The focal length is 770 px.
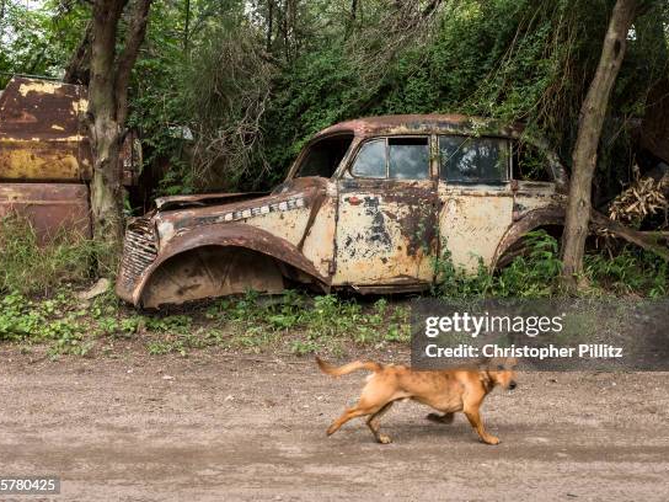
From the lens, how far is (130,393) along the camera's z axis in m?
5.49

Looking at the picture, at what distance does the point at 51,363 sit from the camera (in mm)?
6213

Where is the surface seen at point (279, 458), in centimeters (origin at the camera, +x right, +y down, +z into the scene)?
(-30, 112, 417)

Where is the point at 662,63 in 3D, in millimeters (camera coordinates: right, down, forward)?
(3280, -1877, 7679)

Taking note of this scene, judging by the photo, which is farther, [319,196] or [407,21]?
[407,21]

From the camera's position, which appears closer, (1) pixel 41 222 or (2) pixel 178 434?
(2) pixel 178 434

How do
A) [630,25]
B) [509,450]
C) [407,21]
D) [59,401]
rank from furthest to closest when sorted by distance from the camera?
[407,21]
[630,25]
[59,401]
[509,450]

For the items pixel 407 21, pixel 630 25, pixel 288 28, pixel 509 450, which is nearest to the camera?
pixel 509 450

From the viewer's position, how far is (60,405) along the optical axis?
5193 mm

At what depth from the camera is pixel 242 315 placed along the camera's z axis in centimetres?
703

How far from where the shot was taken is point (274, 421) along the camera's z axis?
485 centimetres

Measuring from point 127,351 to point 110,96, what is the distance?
2866 millimetres

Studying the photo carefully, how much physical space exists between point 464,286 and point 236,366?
2204 mm

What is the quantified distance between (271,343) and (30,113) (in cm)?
356

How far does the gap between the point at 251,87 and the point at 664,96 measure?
4.65m

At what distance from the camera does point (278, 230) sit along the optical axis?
6822mm

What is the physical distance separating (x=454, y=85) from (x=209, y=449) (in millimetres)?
5413

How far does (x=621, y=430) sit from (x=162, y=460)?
8.93 feet

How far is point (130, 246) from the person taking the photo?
22.9 ft

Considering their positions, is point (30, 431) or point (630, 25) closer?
point (30, 431)

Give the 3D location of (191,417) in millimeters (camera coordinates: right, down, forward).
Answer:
(-915, 1065, 4936)

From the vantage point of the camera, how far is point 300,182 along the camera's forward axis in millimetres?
7332

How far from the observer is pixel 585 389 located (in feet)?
18.4
